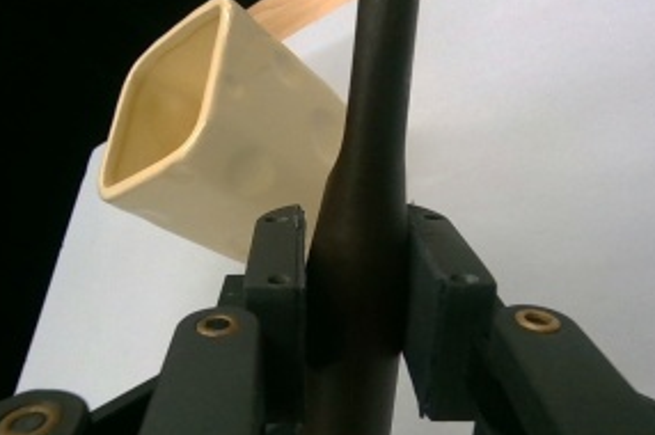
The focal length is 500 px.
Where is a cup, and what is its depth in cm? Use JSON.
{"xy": [227, 127], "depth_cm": 18.5}
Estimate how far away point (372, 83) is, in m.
0.085
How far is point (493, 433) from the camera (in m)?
0.074
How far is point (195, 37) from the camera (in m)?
0.229
